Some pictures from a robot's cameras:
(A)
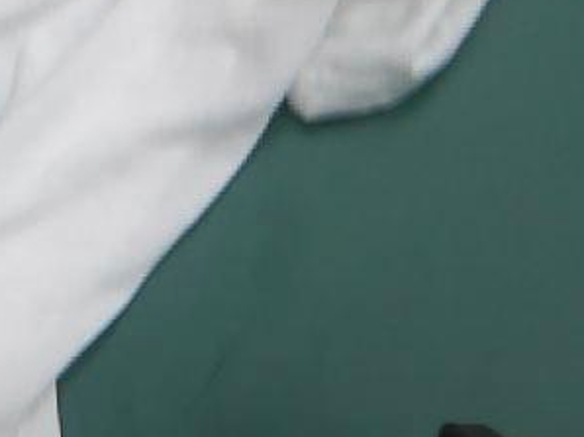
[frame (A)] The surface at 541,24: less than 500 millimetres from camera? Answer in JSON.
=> {"value": true}
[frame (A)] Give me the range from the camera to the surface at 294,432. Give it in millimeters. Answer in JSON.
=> {"value_mm": 344}
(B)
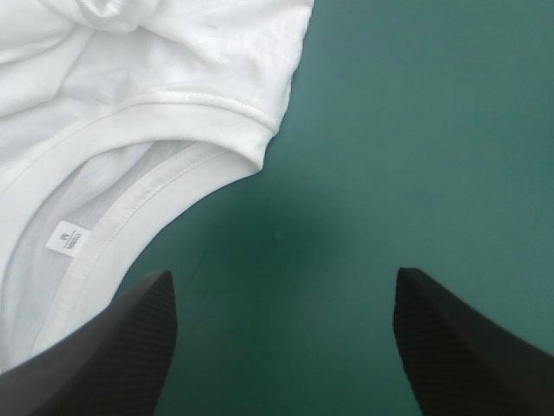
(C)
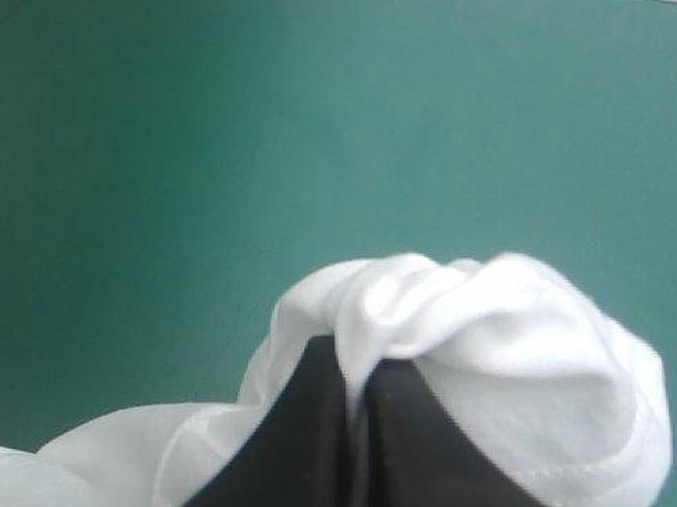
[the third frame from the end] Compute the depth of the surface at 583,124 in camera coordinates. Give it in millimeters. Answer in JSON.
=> {"value_mm": 381}
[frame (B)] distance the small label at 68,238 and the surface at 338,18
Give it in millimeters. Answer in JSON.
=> {"value_mm": 185}
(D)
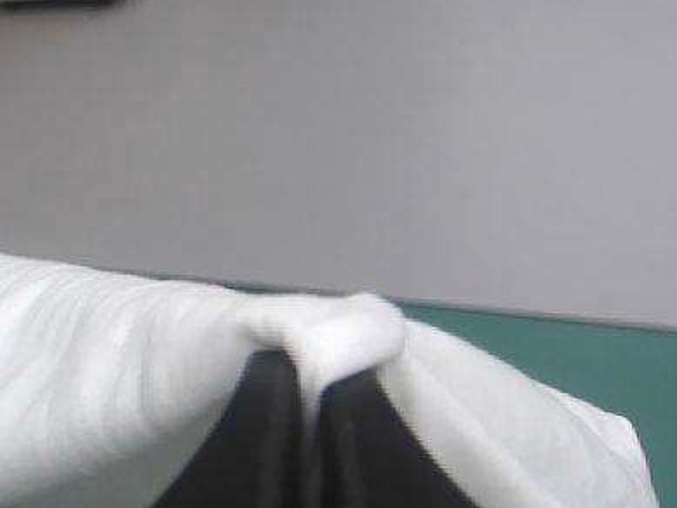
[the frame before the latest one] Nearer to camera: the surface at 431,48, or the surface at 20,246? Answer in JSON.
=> {"value": "surface at 20,246"}
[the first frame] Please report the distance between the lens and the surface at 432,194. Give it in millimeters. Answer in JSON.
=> {"value_mm": 371}
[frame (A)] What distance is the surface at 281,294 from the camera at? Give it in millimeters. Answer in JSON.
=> {"value_mm": 358}
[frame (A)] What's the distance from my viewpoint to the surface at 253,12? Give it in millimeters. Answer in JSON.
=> {"value_mm": 391}
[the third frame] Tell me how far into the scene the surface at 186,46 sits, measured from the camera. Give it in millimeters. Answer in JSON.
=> {"value_mm": 484}
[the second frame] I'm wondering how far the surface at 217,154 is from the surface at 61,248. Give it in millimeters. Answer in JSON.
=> {"value_mm": 93}
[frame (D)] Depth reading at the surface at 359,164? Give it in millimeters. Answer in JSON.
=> {"value_mm": 1706}
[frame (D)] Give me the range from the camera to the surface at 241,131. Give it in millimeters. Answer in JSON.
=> {"value_mm": 1826}
